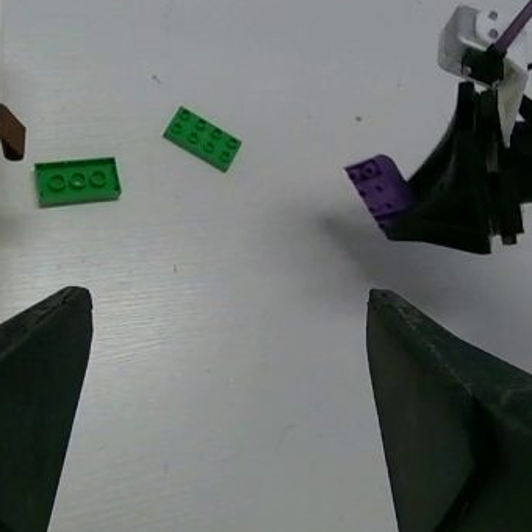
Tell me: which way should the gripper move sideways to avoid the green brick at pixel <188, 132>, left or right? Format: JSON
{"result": "right"}
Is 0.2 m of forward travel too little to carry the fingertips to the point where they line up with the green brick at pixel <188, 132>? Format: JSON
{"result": true}
